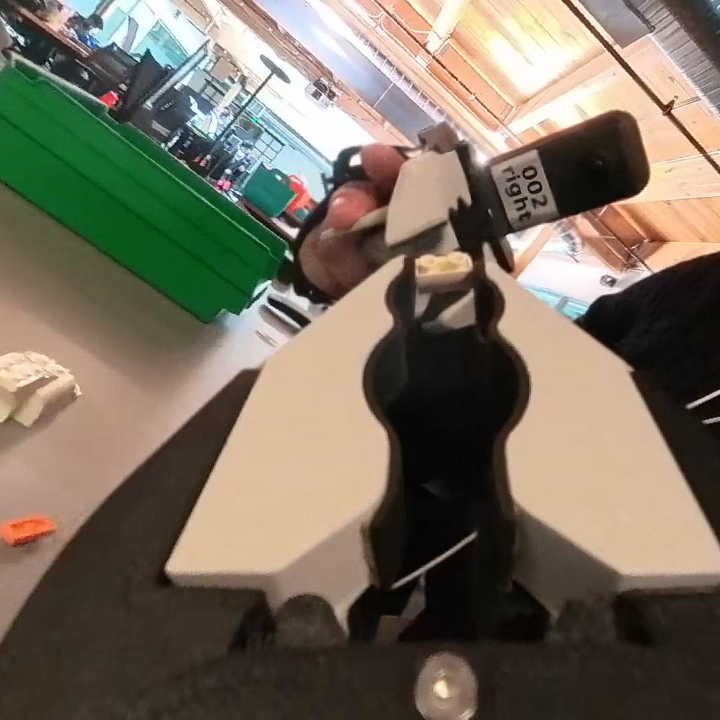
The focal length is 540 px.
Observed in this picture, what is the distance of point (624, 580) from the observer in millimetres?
61

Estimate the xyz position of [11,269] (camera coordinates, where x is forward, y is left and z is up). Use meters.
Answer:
(0.417, 0.231, 0.065)

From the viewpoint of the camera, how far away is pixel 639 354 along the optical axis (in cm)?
35.4

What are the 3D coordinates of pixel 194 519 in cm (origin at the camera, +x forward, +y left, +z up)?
(7.6, 2.0, -2.0)

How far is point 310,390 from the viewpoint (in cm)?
9.3

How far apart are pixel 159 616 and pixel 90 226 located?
577 mm

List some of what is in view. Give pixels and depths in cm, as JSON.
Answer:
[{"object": "small orange plate", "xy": [27, 529], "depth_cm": 22.8}, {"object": "cream assembly", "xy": [18, 386], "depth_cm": 25.8}]

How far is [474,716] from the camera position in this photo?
0.168 feet

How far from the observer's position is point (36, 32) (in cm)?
418.2

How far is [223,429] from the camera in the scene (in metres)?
0.089

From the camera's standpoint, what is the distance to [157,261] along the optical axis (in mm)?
579

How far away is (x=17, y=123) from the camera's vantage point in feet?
1.780
